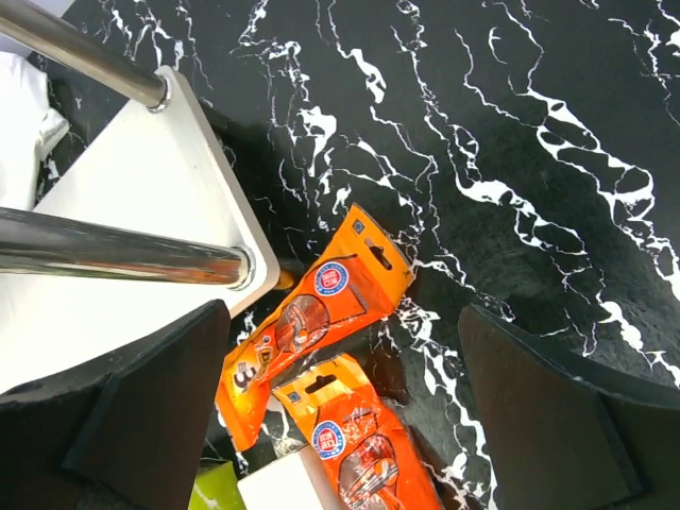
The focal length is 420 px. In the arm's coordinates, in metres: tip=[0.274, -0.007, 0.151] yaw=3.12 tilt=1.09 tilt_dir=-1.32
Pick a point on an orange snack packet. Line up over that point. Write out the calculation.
Orange snack packet: at (359, 440)
Spot straight below the gripper: (438, 318)
Offset right in the image ~ -0.048 m
Offset up in the image ~ -0.076 m
Image right, in the arm's axes = (cos(yaw), sin(yaw)) = (cos(3.12), sin(3.12)) = (-1.000, 0.022)
Image up, in the arm's axes = (-sin(yaw), cos(yaw)) = (-0.022, -1.000)
Move = offset right * image right + offset up * image up = -0.048 * (-1.000, 0.022) + (-0.076) * (-0.022, -1.000) = (0.050, 0.075) m
Target = tip + move = (0.274, -0.007) + (0.050, 0.075) = (0.324, 0.068) m
Length of the move = sqrt(0.050**2 + 0.075**2) = 0.090 m
Lined up to begin with (within 0.02 m)? 0.090 >= 0.02, so no
